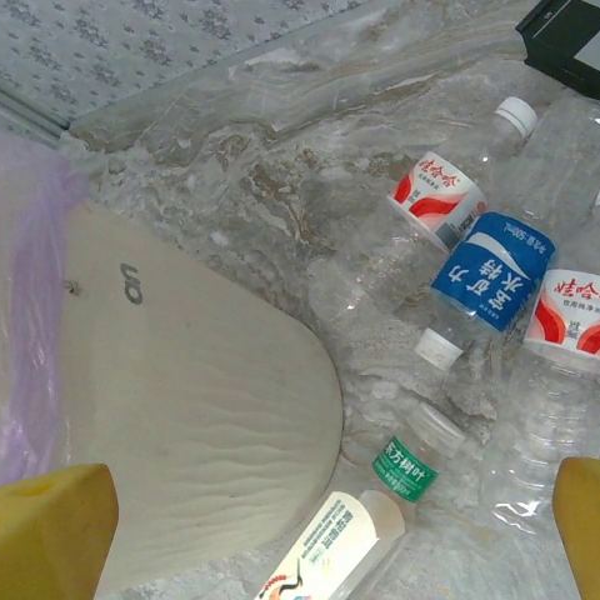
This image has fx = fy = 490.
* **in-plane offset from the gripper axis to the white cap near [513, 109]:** 14 centimetres to the right, 5 centimetres up
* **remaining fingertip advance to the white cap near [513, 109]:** 33 centimetres
